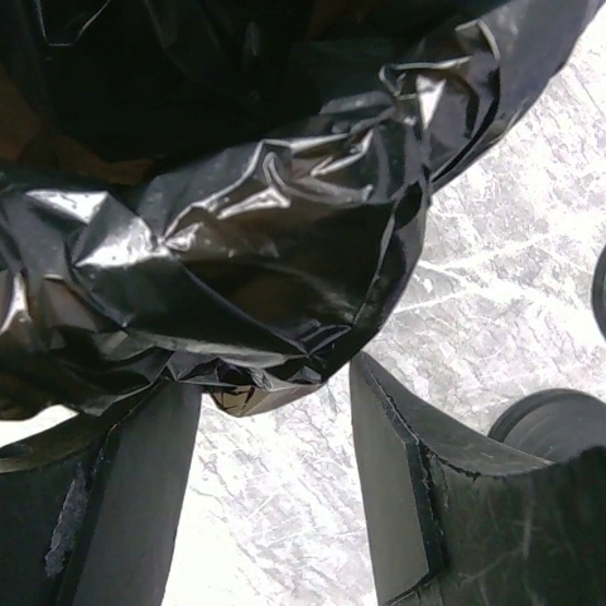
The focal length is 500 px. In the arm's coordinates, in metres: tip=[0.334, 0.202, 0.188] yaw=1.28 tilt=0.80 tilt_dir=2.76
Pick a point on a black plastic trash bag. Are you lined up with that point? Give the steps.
Black plastic trash bag: at (35, 289)
Spot straight below the gripper: (262, 307)
Offset right in the picture ≈ -0.040 m
Offset up in the picture ≈ 0.026 m
Picture right, in the arm's axes = (cos(yaw), sin(yaw)) = (cos(1.28), sin(1.28)) = (0.287, 0.958)
Picture up, in the arm's axes = (-sin(yaw), cos(yaw)) = (-0.958, 0.287)
Move = offset right × picture right + offset up × picture up = -0.040 × (0.287, 0.958) + 0.026 × (-0.958, 0.287) = (-0.036, -0.031) m
Goal = tip + move = (0.334, 0.202) + (-0.036, -0.031) = (0.298, 0.171) m
Distance to move = √((-0.036)² + (-0.031)²) = 0.048 m
Lined up (within 0.02 m)? 0.048 ≥ 0.02, so no
